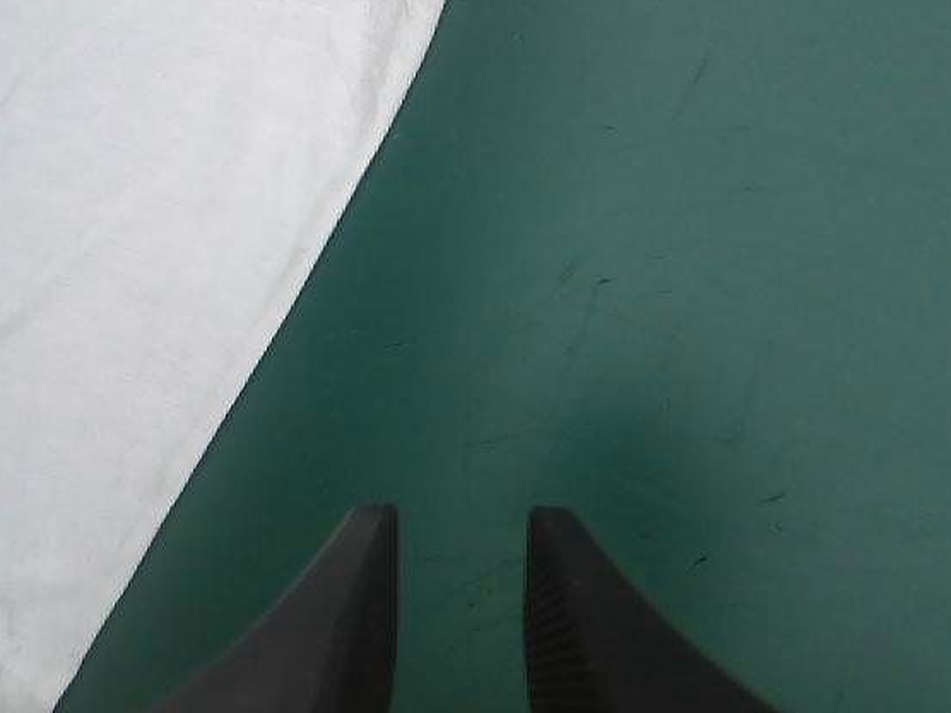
do i go right to grab the cloth at (139, 153)? Reply YES or NO.
NO
Tell me whether the jaws would still fall short of the cloth at (139, 153) once pushed 300mm along their axis. Reply YES or NO.
NO
For alignment with the cloth at (139, 153), how much vertical motion in the tool frame does the gripper need in millimeters? Use a full sentence.
From the hand camera's perspective, the cloth at (139, 153) is offset from the gripper centerline by 24mm up.
